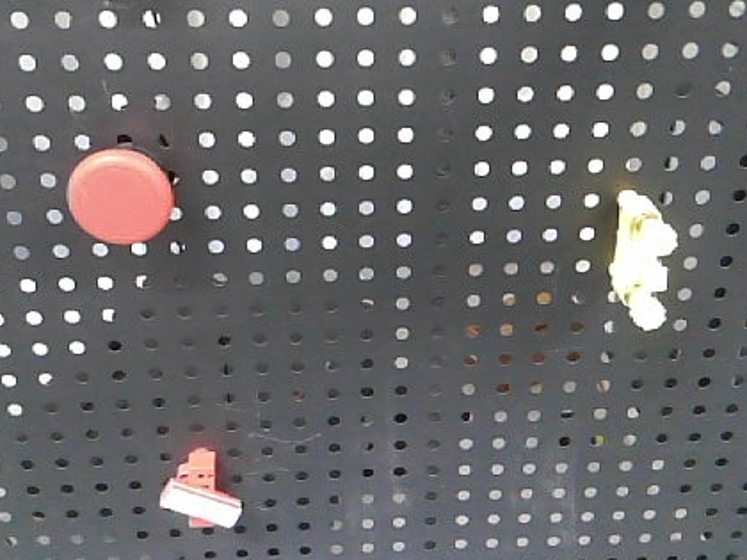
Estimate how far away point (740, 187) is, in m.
0.372
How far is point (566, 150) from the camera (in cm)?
35.8
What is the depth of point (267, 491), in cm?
42.7
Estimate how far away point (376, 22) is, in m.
0.329
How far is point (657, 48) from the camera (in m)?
0.343
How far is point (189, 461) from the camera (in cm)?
41.3
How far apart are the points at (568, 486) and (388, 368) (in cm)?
11.5
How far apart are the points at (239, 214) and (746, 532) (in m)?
0.311
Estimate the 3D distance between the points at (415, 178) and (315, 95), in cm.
5.4
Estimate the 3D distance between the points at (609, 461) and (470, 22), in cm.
22.9
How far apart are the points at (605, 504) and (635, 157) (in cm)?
18.5
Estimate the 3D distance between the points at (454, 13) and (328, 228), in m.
0.101
